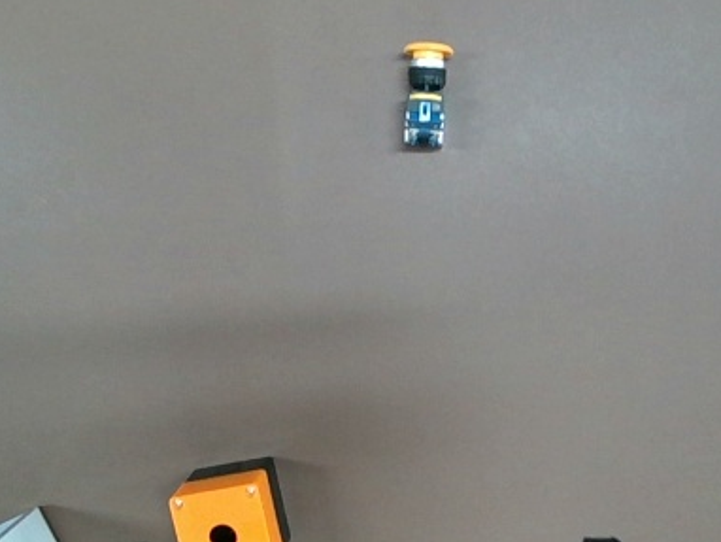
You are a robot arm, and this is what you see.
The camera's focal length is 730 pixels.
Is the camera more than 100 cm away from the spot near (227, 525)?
No

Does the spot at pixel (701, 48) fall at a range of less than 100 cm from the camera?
Yes

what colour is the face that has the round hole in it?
bright orange

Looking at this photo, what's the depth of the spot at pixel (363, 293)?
61.0 cm

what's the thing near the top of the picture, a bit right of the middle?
it looks like a push-button switch with a wide mushroom-shaped head.

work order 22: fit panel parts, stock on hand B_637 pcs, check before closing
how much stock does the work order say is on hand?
the work order says B_637 pcs are on hand.

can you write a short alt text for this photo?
a push-button switch and an orange and black box with a round hole lie far apart on a plain brownish-grey surface.

